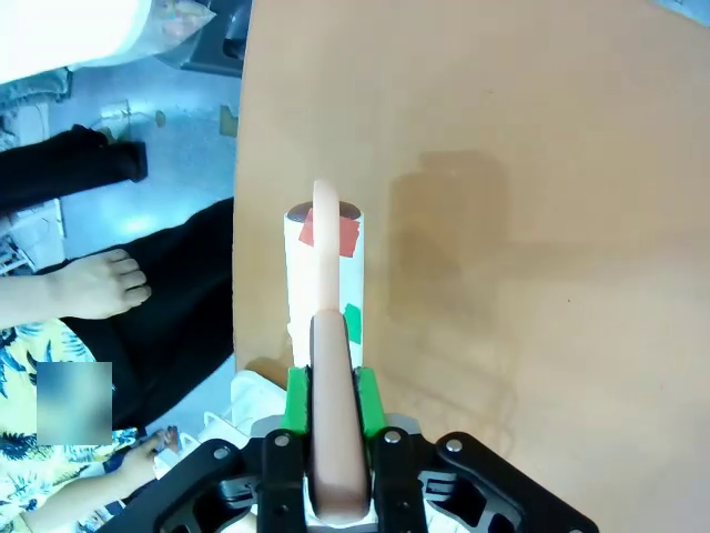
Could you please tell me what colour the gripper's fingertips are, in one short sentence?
The gripper's fingertips are green.
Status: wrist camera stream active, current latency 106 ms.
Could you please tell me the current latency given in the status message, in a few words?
It is 106 ms.
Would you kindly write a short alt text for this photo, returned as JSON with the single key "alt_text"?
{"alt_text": "A gripper holds a long beige object in front of a white cylinder with red and green patches on a tan table, with a seated person at the left."}
Is the spot at pixel 97,92 at a shallower depth than the table seen at 499,168? (Y/N)
N
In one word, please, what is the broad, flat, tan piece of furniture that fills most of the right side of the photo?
Table
Camera distance of the spot at pixel 662,411 (inches)?
9 inches
